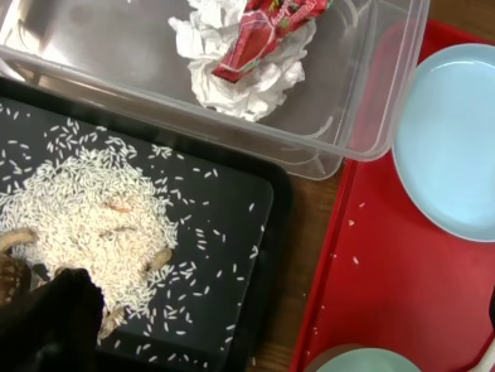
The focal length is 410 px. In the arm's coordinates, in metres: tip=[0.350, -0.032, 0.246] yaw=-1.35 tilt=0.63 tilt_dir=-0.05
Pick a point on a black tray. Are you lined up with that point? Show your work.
Black tray: at (239, 259)
Going straight down, the gripper lands at: (238, 231)
Offset right in the image ≈ 0.002 m
Offset up in the image ≈ -0.023 m
Image right, in the arm's axes = (cos(yaw), sin(yaw)) = (cos(-1.35), sin(-1.35)) = (0.219, -0.976)
Image up, in the arm's axes = (-sin(yaw), cos(yaw)) = (0.976, 0.219)
Move = offset right × image right + offset up × image up = 0.002 × (0.219, -0.976) + (-0.023) × (0.976, 0.219) = (-0.022, -0.007) m
New position = tip + move = (0.350, -0.032) + (-0.022, -0.007) = (0.328, -0.039) m
Distance to move = √((-0.022)² + (-0.007)²) = 0.023 m
Lined up (within 0.02 m)? 0.023 ≥ 0.02, so no
